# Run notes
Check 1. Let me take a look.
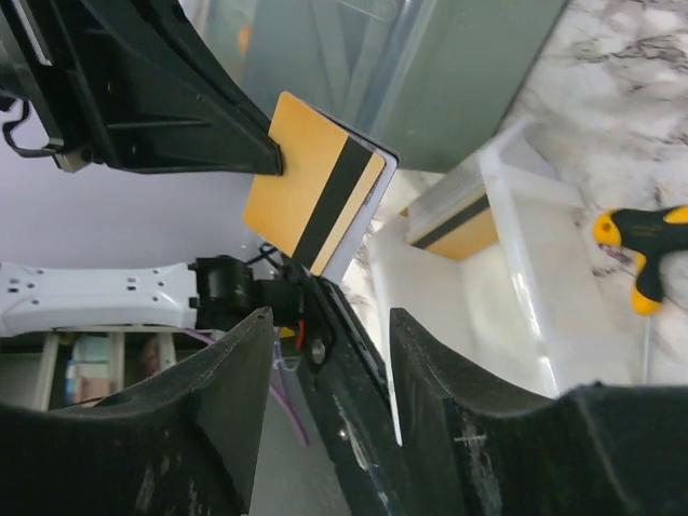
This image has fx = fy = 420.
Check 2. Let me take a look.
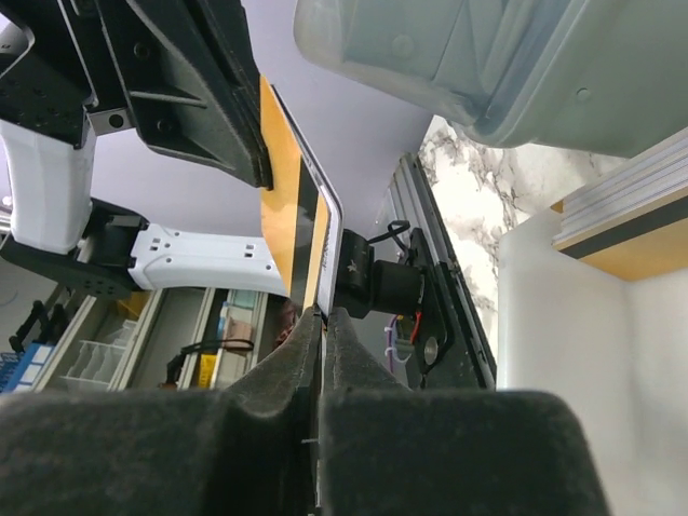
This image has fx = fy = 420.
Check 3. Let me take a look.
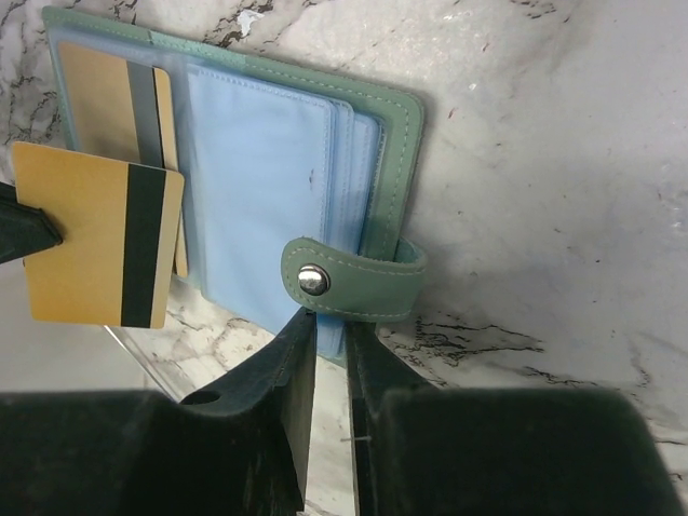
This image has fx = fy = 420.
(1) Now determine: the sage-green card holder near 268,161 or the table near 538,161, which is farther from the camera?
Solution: The sage-green card holder
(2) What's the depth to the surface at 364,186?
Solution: 121 mm
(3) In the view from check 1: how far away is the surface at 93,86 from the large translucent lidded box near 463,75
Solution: 204 mm
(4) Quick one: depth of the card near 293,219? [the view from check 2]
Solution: 144 mm
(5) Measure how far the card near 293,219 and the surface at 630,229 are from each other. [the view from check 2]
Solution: 160 mm
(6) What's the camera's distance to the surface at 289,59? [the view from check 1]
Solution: 234 mm
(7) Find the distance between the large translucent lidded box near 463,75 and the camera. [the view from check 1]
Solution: 263 mm
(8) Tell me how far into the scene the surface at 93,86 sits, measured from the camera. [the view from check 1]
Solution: 183 mm
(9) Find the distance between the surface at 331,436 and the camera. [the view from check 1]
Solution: 481 mm
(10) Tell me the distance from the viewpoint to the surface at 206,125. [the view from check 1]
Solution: 194 mm
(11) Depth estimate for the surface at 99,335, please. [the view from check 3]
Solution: 267 mm
